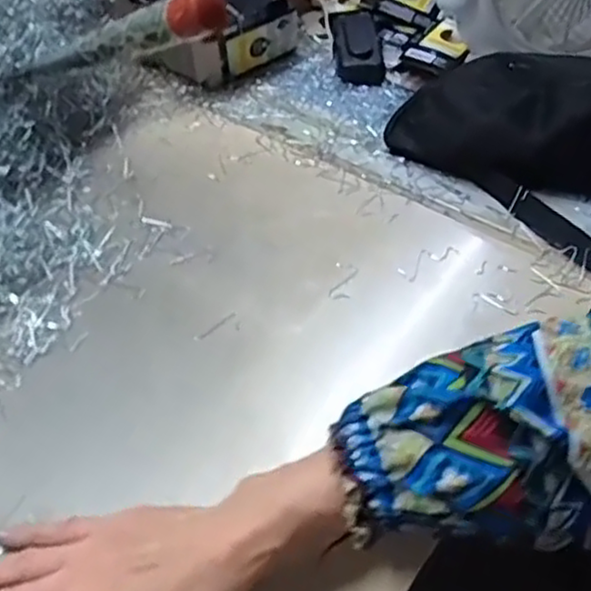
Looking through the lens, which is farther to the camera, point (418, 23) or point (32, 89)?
point (418, 23)

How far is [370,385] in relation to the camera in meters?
0.463

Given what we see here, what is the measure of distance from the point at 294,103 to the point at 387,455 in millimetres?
446

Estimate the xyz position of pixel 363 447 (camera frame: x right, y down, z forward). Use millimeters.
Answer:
(34, 74, 345)

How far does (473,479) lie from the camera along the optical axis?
1.049ft

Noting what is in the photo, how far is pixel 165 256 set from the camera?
55.5cm

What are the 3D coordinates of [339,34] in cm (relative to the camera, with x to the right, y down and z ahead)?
(4.9, -28.8, 75.7)

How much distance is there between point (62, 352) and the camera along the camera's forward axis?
50.3 cm

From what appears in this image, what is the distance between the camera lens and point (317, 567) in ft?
1.220

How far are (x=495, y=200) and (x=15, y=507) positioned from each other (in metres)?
0.403

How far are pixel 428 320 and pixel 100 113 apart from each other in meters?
0.368

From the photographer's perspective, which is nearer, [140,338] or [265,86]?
[140,338]

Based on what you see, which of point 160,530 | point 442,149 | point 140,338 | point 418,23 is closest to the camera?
point 160,530

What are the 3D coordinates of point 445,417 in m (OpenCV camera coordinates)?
(0.072, 0.058, 0.330)

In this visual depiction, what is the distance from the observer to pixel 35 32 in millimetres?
595

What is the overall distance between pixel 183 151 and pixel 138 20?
7.88 inches

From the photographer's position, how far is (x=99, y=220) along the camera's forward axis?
0.585 meters

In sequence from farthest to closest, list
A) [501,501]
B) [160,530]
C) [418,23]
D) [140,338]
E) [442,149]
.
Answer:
[418,23] > [442,149] > [140,338] > [160,530] > [501,501]

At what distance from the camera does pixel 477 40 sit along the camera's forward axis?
0.651 metres

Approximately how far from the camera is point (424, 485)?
32.9 centimetres

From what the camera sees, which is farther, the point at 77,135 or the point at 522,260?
the point at 77,135

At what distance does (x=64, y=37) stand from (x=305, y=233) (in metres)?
0.265

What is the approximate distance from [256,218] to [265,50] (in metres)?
0.237
